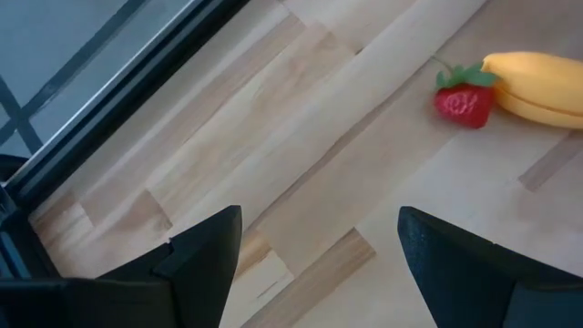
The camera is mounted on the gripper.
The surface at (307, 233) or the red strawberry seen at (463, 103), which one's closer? The red strawberry seen at (463, 103)
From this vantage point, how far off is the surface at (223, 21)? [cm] 23.7 cm
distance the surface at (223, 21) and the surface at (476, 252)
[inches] 9.4 in
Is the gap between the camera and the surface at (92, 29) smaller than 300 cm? Yep
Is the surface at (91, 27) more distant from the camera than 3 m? Nope
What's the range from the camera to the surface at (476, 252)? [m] 0.069 m
